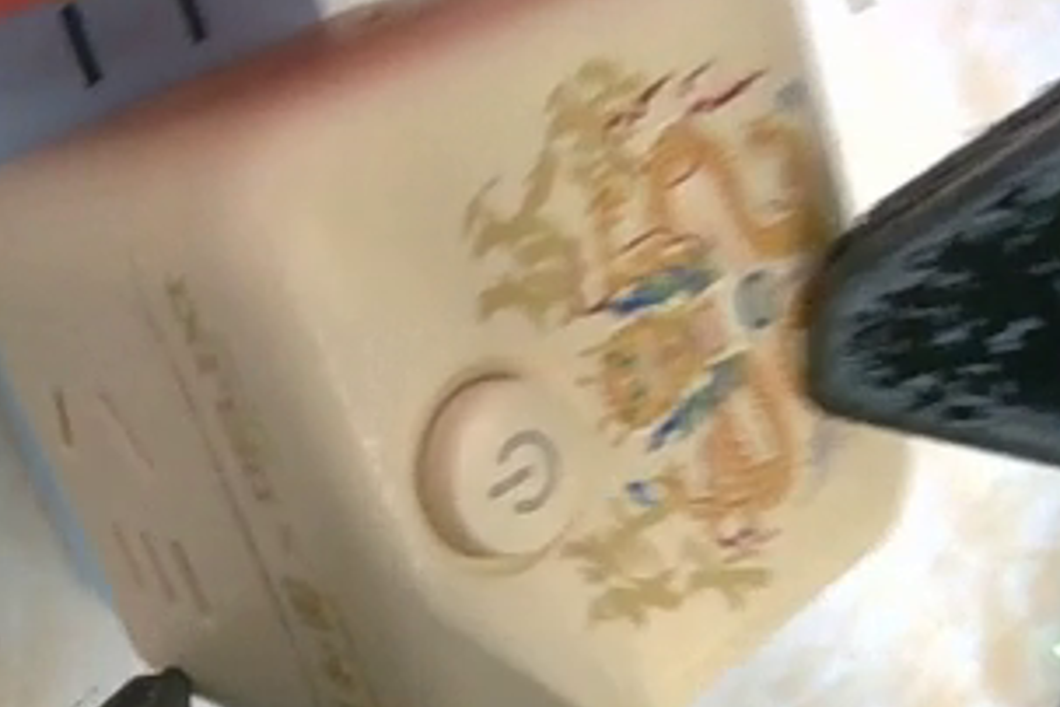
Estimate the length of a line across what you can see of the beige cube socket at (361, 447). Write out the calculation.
Physical size ≈ 6.5 cm
Edge pixels: (104, 560), (821, 246)
Size in pixels = √((821 − 104)² + (560 − 246)²) = 783 px
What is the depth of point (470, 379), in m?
0.10
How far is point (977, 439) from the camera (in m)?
0.12
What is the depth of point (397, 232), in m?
0.10
